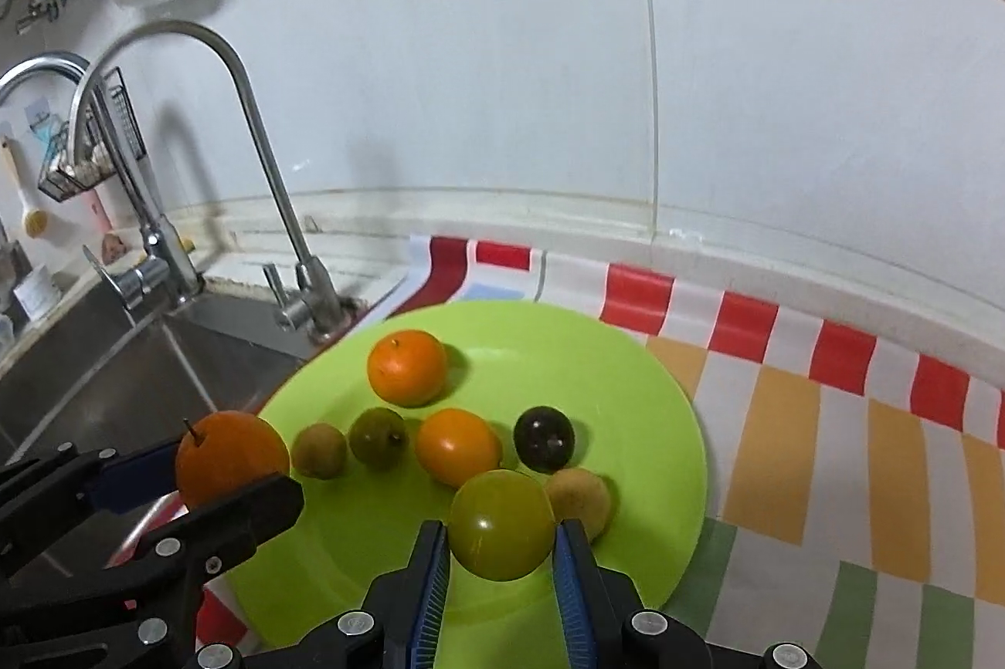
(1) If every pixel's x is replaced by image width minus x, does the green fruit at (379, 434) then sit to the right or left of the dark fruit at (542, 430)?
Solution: Right
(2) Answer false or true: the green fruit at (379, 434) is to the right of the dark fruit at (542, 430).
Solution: False
